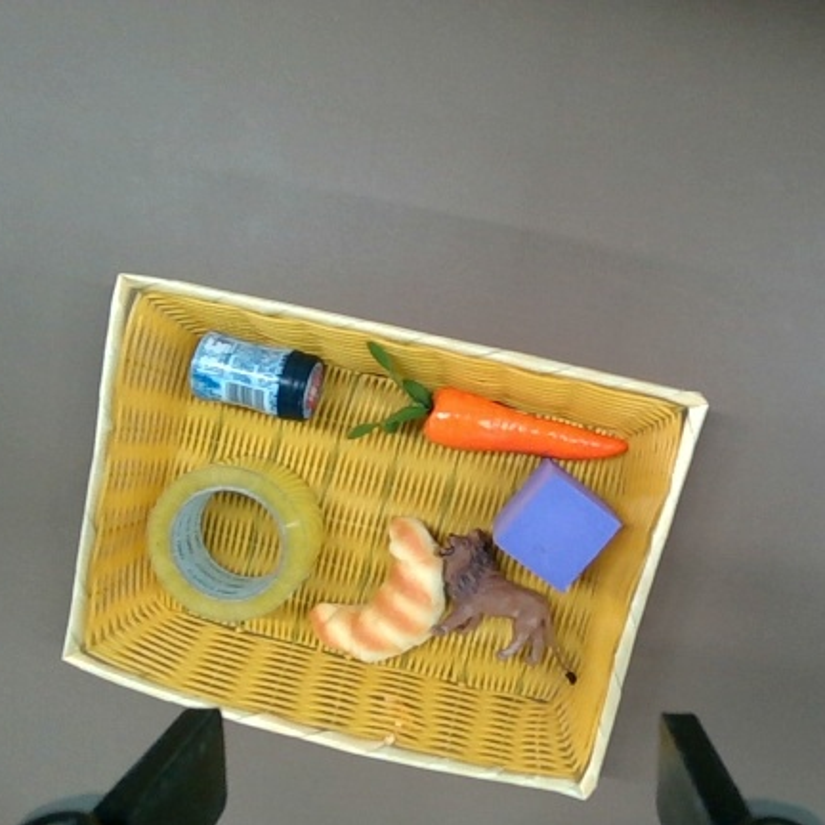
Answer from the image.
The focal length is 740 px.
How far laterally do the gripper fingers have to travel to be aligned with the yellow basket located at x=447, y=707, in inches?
Left: 0.9 inches
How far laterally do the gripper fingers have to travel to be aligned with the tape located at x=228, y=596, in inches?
Left: 6.9 inches
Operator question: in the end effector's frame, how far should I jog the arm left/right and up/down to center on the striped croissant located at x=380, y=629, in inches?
Left: 2.7 inches, down: 4.1 inches
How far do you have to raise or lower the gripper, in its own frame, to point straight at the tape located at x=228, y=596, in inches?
Down: 3.0 inches
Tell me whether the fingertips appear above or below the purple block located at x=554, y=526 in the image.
Below
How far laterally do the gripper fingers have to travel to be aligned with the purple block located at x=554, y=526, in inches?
Right: 2.0 inches
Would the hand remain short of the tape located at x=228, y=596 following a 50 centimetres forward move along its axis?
No
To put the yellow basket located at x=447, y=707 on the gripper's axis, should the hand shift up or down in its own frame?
Down
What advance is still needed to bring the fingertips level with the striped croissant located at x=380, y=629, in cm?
36.1 centimetres
